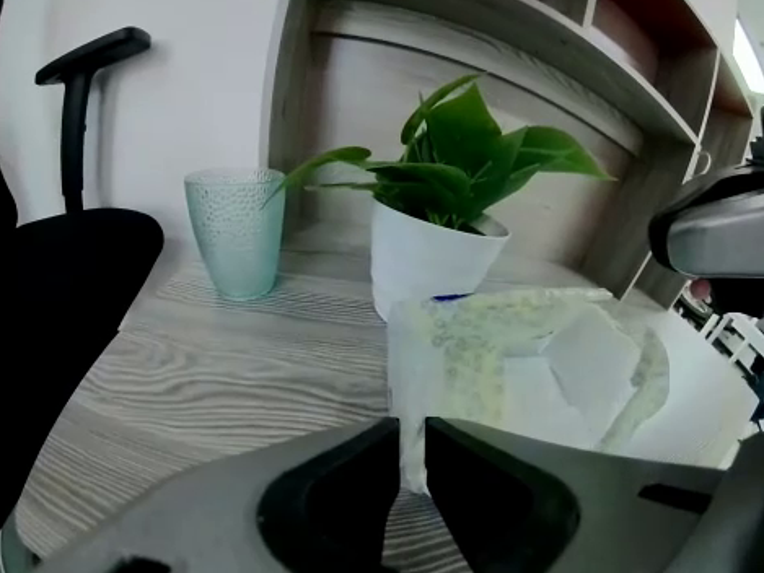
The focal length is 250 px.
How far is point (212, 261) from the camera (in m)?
0.161
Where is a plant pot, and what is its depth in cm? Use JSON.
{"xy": [421, 259], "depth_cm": 15.5}
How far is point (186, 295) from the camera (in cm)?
17.7
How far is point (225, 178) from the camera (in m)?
0.168
